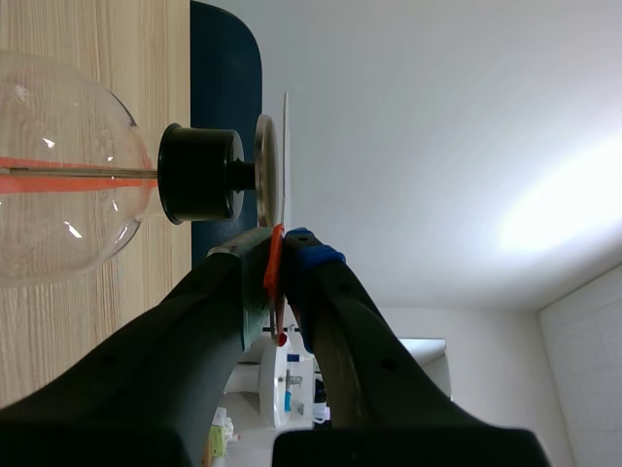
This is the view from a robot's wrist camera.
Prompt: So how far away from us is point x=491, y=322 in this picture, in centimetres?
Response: Roughly 248.2 cm.

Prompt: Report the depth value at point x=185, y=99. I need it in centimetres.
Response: Roughly 47.8 cm.

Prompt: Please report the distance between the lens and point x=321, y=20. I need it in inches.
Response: Roughly 36.5 in.

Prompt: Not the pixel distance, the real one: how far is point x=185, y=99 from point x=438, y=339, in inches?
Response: Roughly 92.8 in.

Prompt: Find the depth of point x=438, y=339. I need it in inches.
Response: Roughly 96.6 in.

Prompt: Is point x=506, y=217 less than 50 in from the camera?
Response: No.

